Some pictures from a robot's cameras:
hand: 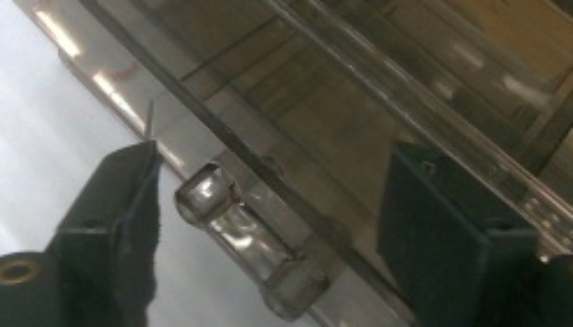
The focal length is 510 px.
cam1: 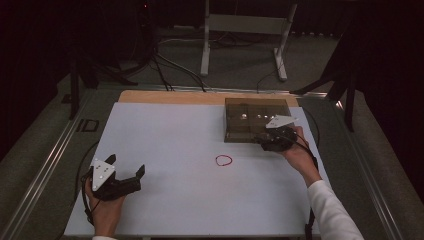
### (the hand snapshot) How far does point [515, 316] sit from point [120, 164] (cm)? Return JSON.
{"answer_cm": 6.8}

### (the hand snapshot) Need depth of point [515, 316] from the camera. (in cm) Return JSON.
{"answer_cm": 7.5}

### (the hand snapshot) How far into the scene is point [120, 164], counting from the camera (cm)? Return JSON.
{"answer_cm": 9.1}

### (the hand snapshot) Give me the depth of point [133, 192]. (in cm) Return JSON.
{"answer_cm": 8.1}

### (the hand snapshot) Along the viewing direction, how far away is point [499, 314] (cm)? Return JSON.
{"answer_cm": 7.4}

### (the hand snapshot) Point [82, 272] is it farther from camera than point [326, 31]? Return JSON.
{"answer": false}

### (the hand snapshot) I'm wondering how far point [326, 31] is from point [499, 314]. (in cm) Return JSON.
{"answer_cm": 5.4}

